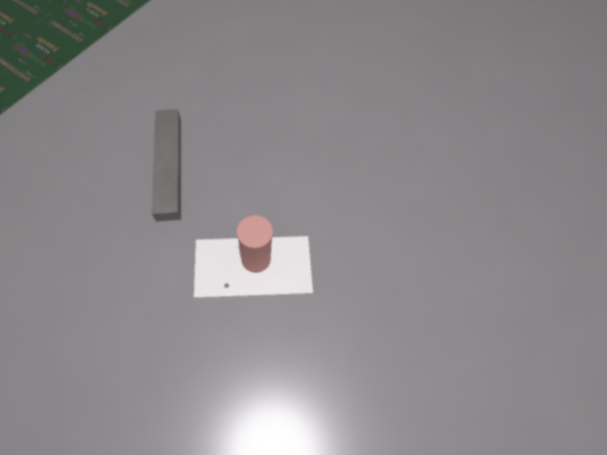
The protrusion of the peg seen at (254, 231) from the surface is 0.065 metres.
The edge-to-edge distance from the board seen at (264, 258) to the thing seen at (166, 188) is 0.034 metres.
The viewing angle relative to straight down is 26 degrees.
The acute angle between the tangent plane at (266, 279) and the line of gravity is 90 degrees.
